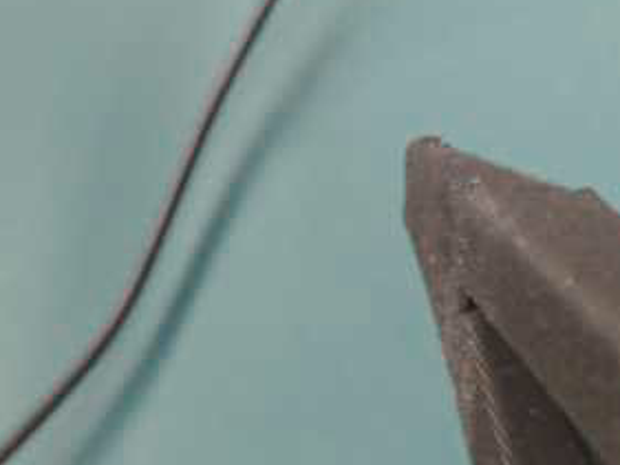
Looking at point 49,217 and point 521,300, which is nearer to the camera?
point 521,300

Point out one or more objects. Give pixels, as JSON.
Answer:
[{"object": "USB cable", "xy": [217, 93]}]

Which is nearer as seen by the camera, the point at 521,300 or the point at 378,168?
the point at 521,300

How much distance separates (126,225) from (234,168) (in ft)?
0.088

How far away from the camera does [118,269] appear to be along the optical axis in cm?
30.8

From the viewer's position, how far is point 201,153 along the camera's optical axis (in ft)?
1.043

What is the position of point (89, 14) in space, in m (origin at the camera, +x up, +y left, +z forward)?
(0.053, 0.053, 0.341)

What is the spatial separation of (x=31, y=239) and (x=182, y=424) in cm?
5.7

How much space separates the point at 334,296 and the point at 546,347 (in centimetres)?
19.1

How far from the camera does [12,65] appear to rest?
0.337 meters

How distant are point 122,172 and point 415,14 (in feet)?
0.247

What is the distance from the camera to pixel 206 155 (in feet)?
1.041

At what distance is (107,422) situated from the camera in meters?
0.292

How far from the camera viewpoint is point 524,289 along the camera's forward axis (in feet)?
0.365

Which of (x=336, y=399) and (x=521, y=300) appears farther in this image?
(x=336, y=399)

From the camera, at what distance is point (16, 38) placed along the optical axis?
34.1cm

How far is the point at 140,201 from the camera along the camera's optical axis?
1.031 ft

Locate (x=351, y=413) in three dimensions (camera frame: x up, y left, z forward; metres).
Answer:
(-0.035, -0.008, 0.285)
